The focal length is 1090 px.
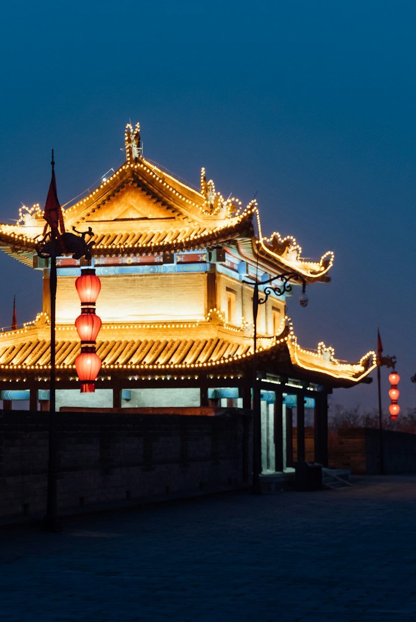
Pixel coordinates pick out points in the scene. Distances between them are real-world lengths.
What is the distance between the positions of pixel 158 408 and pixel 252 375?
5.76 meters

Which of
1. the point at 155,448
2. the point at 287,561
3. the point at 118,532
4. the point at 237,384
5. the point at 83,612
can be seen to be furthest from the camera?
the point at 237,384

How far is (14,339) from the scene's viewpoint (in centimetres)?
4190

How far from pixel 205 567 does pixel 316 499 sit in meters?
16.3

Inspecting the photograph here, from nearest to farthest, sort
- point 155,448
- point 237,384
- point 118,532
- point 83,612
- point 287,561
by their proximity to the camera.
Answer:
1. point 83,612
2. point 287,561
3. point 118,532
4. point 155,448
5. point 237,384

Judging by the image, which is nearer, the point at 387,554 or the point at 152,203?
the point at 387,554

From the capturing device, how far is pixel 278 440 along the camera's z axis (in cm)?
4164

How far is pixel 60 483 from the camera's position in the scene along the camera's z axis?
21921 millimetres

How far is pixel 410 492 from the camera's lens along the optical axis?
34014mm

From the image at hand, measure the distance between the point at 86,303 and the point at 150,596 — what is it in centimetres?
1955

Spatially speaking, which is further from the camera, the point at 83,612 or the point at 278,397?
the point at 278,397

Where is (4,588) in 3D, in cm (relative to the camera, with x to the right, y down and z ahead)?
(-220, 300, 1186)

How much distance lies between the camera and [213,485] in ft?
104

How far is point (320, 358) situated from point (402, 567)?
98.5 ft

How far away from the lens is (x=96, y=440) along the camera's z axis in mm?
23841

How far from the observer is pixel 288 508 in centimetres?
2625

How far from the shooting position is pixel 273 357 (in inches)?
1438

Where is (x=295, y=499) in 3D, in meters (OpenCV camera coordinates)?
(2.39, 5.16, 29.96)

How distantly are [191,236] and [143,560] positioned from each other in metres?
25.8

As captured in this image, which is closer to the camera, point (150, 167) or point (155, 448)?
point (155, 448)

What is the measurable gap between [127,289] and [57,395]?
16.3 ft

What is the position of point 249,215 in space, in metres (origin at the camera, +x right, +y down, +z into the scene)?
(1.44, -3.34, 37.79)

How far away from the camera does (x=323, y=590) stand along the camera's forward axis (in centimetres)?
1209
